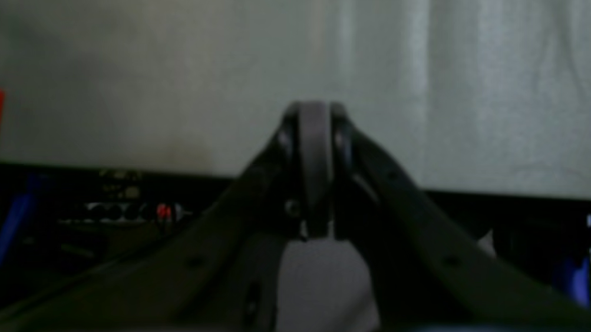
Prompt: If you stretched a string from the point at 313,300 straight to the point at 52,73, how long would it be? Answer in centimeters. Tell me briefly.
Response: The point at 313,300 and the point at 52,73 are 86.0 centimeters apart.

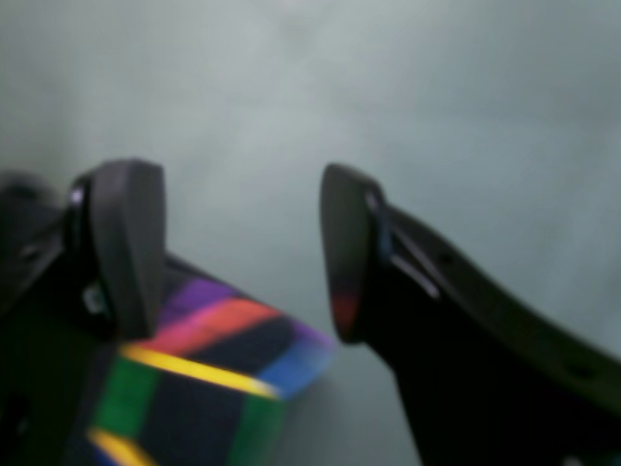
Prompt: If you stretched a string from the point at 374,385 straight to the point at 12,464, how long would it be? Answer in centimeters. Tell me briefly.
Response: The point at 374,385 and the point at 12,464 are 20.2 centimeters apart.

